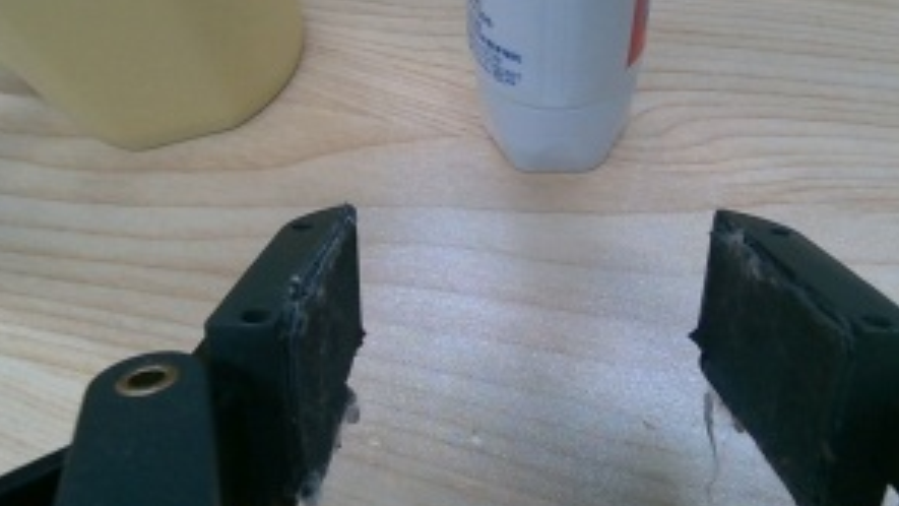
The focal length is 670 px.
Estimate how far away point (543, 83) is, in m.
0.13
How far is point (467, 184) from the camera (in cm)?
16.3
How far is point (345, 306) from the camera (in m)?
0.10
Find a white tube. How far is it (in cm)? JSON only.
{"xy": [562, 7], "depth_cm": 12.0}
